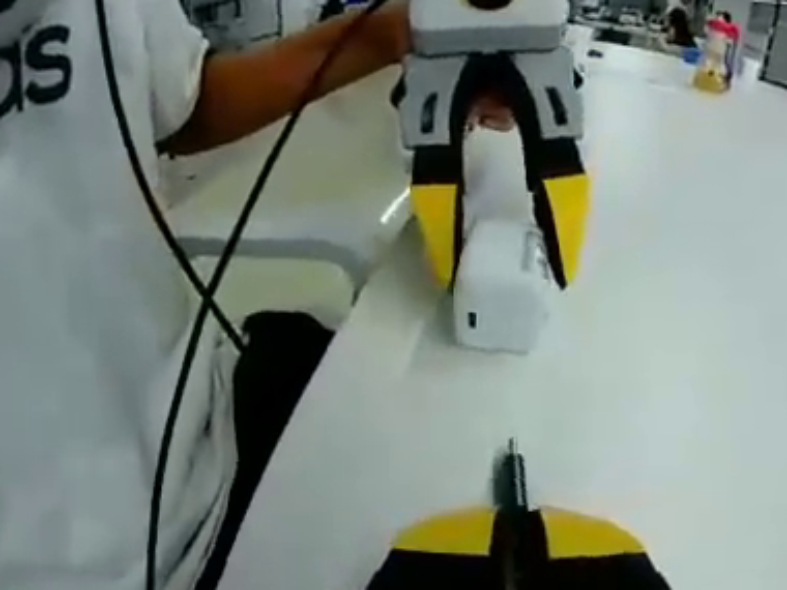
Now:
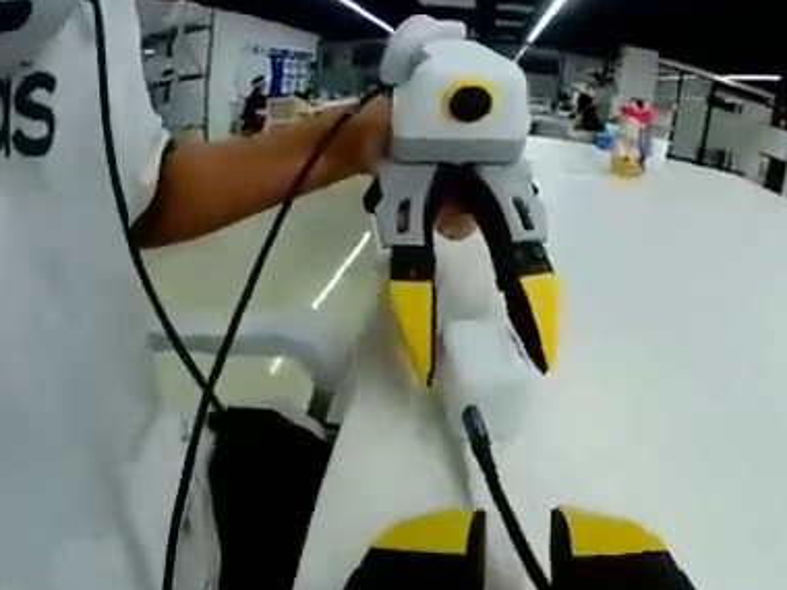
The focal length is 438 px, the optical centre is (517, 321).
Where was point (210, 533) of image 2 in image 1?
[228, 433]
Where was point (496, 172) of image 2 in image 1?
[531, 62]
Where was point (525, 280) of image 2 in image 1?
[549, 182]
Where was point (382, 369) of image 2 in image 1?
[401, 275]
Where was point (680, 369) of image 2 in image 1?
[727, 305]
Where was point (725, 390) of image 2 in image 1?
[775, 338]
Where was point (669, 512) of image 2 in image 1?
[672, 478]
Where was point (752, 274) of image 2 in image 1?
out of view
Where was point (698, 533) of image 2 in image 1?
[699, 509]
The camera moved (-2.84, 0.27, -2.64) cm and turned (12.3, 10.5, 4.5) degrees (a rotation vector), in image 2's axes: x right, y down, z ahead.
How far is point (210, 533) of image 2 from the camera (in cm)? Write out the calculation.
Same point in image 1: (228, 433)
Lens distortion: too large to triangulate
Estimated depth ≈ 21.8 cm
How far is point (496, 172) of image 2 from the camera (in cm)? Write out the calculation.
Same point in image 1: (531, 62)
Lens distortion: too large to triangulate
Estimated depth ≈ 24.4 cm
